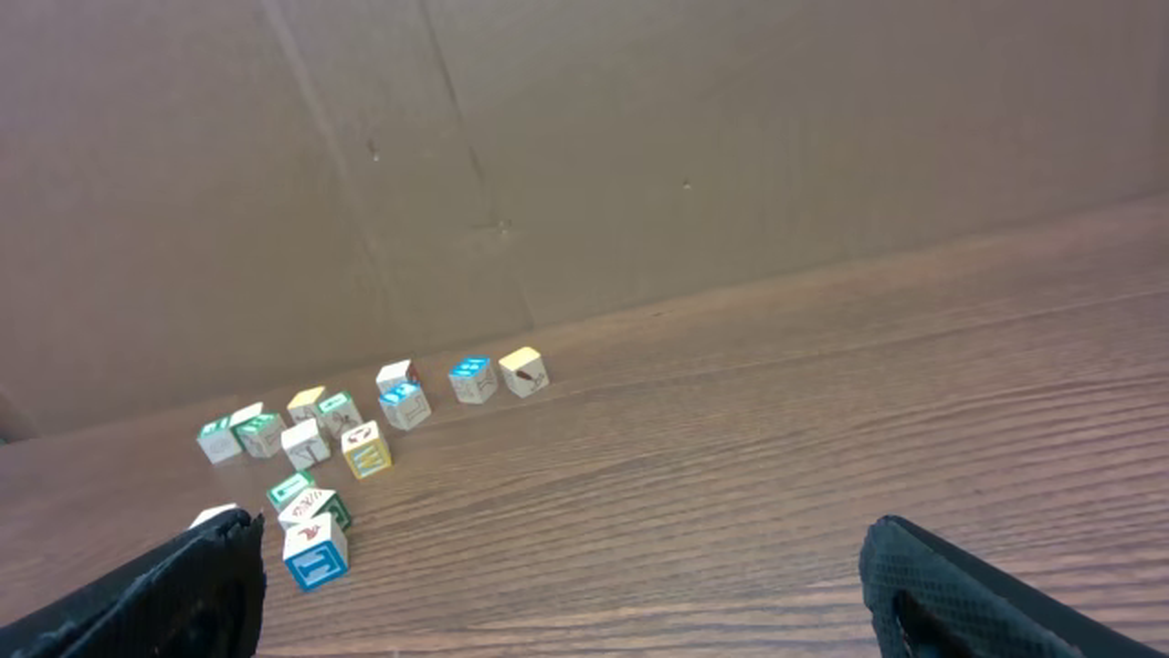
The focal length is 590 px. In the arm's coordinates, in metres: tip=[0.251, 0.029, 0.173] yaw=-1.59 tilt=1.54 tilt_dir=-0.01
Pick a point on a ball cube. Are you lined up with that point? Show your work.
Ball cube: pixel (472, 375)
Where the gripper would land if it went straight down: below the picture
Error right in the picture: about -0.149 m
Error up in the picture: about 0.383 m
Picture right, in the arm's axes = (cos(yaw), sin(yaw)) = (cos(-1.59), sin(-1.59)) = (-0.019, -1.000)
Picture up, in the arm's axes = (-sin(yaw), cos(yaw)) = (1.000, -0.019)
Move = error right * picture right + error up * picture up = -0.149 * (-0.019, -1.000) + 0.383 * (1.000, -0.019) = (0.386, 0.142) m
New position = tip + move = (0.251, 0.029) + (0.386, 0.142) = (0.637, 0.171) m
Distance to move = sqrt(0.386^2 + 0.142^2) = 0.411 m
Lined up (within 0.02 m)? 0.411 >= 0.02, so no
